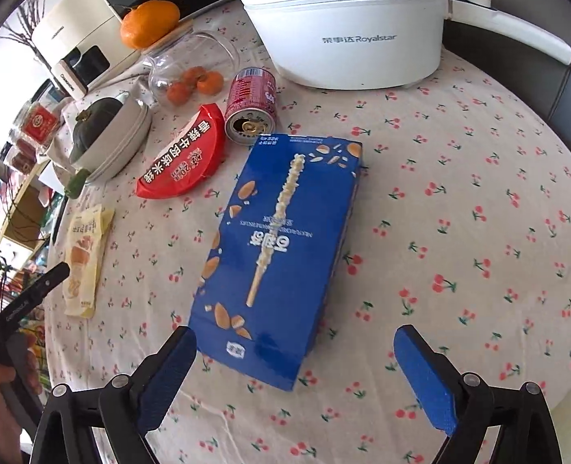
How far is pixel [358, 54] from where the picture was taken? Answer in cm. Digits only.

17.9

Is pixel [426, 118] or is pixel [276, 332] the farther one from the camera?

pixel [426, 118]

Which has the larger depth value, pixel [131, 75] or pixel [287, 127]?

pixel [131, 75]

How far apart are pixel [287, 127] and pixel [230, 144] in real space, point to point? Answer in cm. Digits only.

6.5

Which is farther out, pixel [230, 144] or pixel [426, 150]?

pixel [230, 144]

